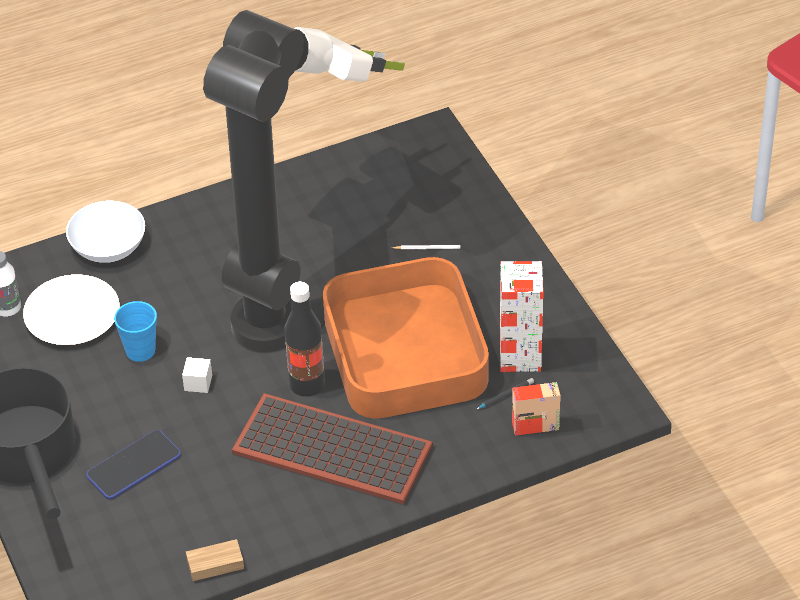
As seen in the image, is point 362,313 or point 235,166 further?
point 362,313

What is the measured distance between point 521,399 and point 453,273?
13.25 inches

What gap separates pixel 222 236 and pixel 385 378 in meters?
0.450

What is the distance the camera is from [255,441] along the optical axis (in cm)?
389.4

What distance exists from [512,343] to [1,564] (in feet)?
4.144

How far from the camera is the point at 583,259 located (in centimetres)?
516.3

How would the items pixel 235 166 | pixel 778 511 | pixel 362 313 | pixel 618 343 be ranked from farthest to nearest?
pixel 618 343 → pixel 778 511 → pixel 362 313 → pixel 235 166

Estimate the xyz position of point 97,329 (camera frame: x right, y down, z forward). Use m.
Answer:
(-0.517, 0.050, 4.074)

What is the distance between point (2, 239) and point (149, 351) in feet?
4.331

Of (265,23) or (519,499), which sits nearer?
(265,23)

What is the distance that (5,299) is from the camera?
4.086 metres

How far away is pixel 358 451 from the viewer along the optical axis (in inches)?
152.48

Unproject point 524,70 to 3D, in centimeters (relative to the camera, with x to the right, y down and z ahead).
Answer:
(29.1, -53.7, 558.6)

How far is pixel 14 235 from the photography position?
525.4 cm

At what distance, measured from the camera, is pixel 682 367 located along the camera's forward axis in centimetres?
494.4

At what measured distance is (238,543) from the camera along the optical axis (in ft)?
12.369

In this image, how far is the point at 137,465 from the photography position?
12.706ft

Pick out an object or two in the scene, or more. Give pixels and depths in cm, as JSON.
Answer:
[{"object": "box", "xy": [535, 408], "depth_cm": 386.4}, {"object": "block", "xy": [214, 560], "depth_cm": 372.1}]
